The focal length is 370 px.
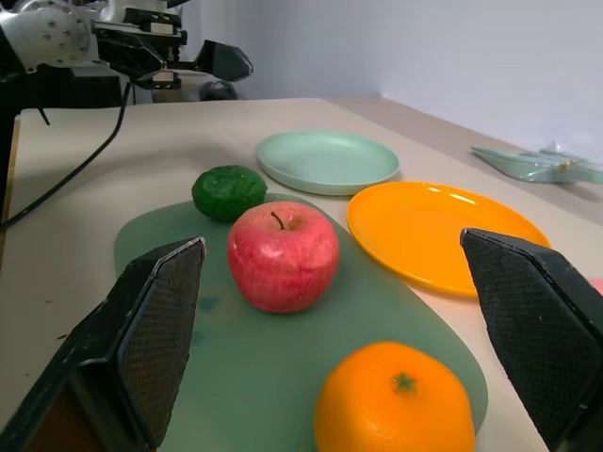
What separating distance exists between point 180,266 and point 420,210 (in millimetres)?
384

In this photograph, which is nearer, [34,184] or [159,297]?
[159,297]

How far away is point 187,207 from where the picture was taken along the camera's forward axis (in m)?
0.390

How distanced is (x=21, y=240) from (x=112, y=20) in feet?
0.690

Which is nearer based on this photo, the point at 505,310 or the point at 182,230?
the point at 505,310

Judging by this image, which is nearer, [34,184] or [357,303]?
[357,303]

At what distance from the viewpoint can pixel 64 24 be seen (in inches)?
12.67

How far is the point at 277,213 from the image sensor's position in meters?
0.269

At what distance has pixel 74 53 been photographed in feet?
1.093

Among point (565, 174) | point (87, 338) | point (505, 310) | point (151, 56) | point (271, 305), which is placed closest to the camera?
point (87, 338)

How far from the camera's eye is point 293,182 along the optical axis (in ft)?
1.436

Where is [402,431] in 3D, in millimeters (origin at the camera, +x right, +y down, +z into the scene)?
(45, 88, 156)

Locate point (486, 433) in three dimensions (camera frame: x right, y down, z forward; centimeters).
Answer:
(10.7, 11.8, 20.7)

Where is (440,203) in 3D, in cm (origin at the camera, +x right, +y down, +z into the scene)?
(16.9, -2.5, 43.9)

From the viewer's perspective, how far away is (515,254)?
0.253 ft

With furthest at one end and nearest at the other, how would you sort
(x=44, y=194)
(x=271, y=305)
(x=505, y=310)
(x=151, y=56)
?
(x=44, y=194) → (x=151, y=56) → (x=271, y=305) → (x=505, y=310)

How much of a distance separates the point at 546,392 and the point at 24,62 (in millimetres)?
425

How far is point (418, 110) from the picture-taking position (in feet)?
2.712

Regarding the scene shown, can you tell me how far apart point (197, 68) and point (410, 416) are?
13.46 inches

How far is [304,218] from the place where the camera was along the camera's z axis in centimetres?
26.2

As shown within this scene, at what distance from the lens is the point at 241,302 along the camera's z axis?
0.279 metres

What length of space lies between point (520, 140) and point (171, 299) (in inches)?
29.21

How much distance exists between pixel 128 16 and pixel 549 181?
0.573 meters
